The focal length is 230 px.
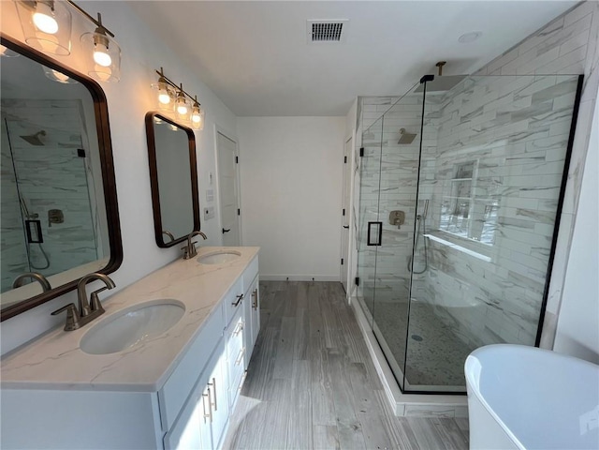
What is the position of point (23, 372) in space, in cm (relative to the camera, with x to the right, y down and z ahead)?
(-83, 44, 68)

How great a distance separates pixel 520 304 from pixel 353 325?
1414 millimetres

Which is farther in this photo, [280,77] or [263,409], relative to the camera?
[280,77]

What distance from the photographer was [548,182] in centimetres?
145

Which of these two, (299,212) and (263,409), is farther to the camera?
(299,212)

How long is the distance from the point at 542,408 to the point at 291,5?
8.11 feet

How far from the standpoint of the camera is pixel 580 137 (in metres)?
1.25

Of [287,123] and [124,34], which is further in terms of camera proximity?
[287,123]

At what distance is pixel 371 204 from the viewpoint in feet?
9.31

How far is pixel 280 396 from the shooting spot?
1644mm

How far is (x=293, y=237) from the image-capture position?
3.55m

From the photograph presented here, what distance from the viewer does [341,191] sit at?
3.42 m

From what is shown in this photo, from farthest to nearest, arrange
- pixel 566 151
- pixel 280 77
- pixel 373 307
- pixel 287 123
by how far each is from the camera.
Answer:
1. pixel 287 123
2. pixel 373 307
3. pixel 280 77
4. pixel 566 151

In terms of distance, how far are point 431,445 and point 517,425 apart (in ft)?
1.52

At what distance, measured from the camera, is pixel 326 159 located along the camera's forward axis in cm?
335

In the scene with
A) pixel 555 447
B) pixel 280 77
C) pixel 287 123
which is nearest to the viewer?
pixel 555 447

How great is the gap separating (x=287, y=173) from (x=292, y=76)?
1.45 metres

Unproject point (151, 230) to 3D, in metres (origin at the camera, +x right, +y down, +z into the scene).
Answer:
(-0.95, 0.03, 1.47)

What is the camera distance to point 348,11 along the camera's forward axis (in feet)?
4.30

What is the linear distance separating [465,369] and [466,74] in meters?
2.41

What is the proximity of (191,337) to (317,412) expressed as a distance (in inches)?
46.5

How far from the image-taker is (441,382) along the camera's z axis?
172 centimetres

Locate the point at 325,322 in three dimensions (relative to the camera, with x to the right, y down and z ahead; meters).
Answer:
(0.28, 1.08, 2.53)
